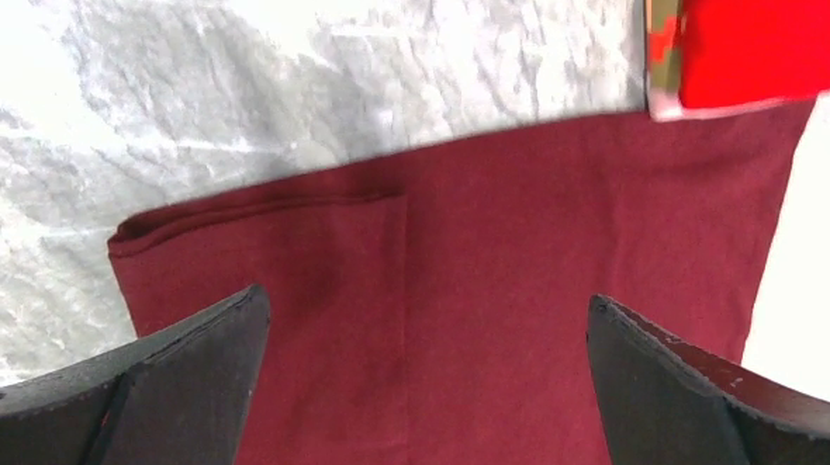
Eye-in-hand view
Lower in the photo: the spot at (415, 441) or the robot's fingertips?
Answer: The spot at (415, 441).
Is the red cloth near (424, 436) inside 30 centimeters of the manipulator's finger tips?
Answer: Yes.
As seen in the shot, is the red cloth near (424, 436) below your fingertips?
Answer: Yes.
